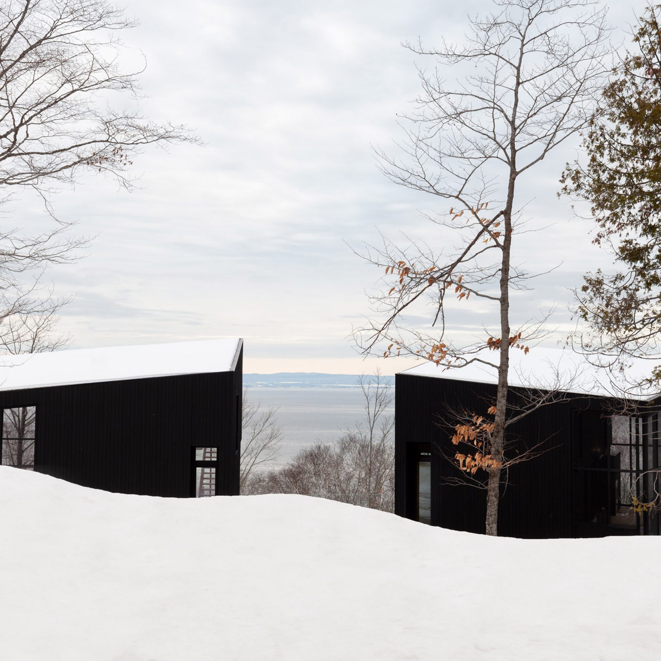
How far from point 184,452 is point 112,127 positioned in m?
7.19

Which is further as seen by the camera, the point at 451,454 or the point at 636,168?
the point at 451,454

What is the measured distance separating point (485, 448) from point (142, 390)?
7.64 m

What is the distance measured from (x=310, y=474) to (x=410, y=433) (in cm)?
2866

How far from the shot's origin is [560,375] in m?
13.2

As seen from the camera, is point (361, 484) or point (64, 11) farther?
point (361, 484)

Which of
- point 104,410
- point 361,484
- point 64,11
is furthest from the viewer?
point 361,484

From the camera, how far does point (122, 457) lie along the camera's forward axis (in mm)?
13672

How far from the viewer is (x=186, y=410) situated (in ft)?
45.2

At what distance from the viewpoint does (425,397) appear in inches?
579

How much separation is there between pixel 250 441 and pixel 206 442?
65.2ft

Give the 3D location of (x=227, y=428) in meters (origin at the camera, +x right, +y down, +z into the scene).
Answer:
(-2.32, 2.21, 13.68)

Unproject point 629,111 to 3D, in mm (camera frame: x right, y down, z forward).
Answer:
(5052, -3696, 10258)

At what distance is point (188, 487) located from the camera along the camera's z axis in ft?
44.5

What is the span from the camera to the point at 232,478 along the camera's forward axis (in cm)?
1407

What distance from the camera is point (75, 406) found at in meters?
13.8

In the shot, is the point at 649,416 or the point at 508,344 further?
the point at 649,416

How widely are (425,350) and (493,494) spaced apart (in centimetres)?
285

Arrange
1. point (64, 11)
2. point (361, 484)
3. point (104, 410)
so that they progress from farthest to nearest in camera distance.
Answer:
point (361, 484), point (104, 410), point (64, 11)

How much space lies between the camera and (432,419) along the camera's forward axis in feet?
48.0

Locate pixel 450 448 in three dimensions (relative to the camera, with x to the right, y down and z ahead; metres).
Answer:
(2.82, 2.78, 14.33)

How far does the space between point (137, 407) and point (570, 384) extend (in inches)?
371

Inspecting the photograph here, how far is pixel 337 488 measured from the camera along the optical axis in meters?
40.8
